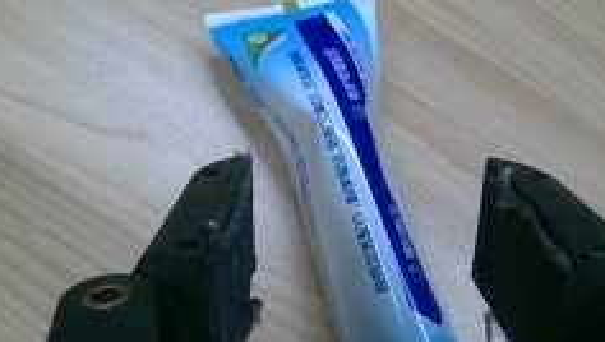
- What is the depth value of the spot at pixel (90, 304)? Reply in plain English.
- The spot at pixel (90, 304) sits about 6.9 centimetres away.
- What is the depth value of the spot at pixel (75, 111)? Reply in plain English.
- The spot at pixel (75, 111) sits about 18.5 centimetres away.
- What is the depth value of the spot at pixel (72, 208)? Reply in plain English.
- The spot at pixel (72, 208) sits about 17.3 centimetres away.
- What is the depth value of the spot at pixel (47, 100)? Reply in plain English.
- The spot at pixel (47, 100) sits about 18.5 centimetres away.
- What is the depth value of the spot at pixel (419, 218)? Reply in plain English.
- The spot at pixel (419, 218) sits about 19.0 centimetres away.
- What is the depth value of the spot at pixel (274, 299)? Reply in plain English.
- The spot at pixel (274, 299) sits about 17.2 centimetres away.
- What's the depth of the spot at pixel (65, 59) in this frame? Reply in plain English.
- About 19.1 centimetres from the camera.
- distance the spot at pixel (47, 100) and the spot at pixel (72, 208)
Reply in plain English.
- Roughly 3.8 centimetres.
